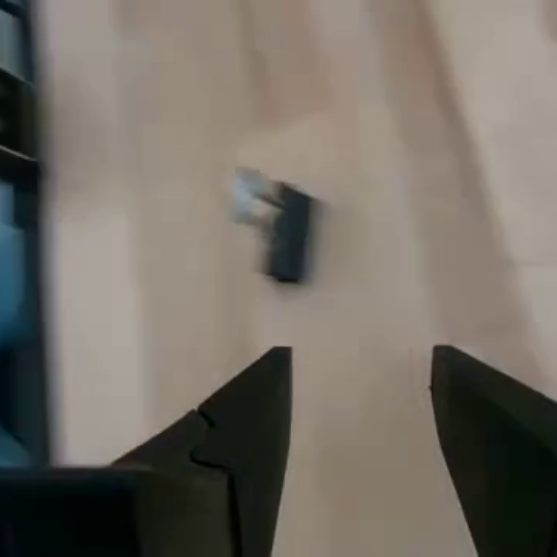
Compared with the jaws, is the clip at (287, 232) on the left or the right? Answer in a sentence.

For the clip at (287, 232), it's left.

How far in the gripper's pointing direction does the clip at (287, 232) lie beyond the fingertips, in centimeters? Tell me briefly.

The clip at (287, 232): 7.7 cm.

